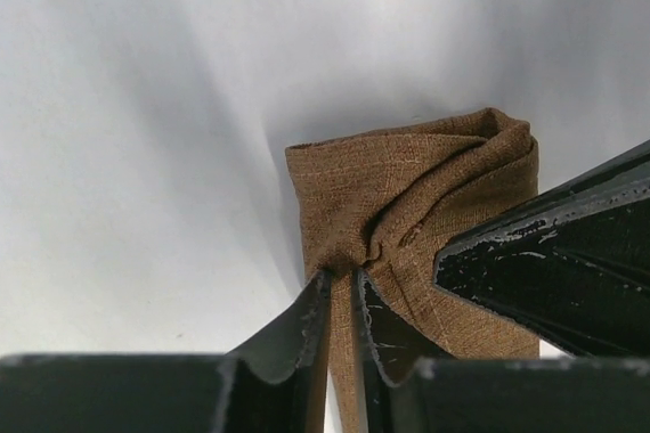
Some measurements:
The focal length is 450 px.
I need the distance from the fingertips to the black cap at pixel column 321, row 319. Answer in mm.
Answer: I don't see a black cap.
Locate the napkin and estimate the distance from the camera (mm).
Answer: column 421, row 201, 137 mm
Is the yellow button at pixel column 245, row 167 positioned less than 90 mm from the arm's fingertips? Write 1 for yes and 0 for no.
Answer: No yellow button in view, so I can't say.
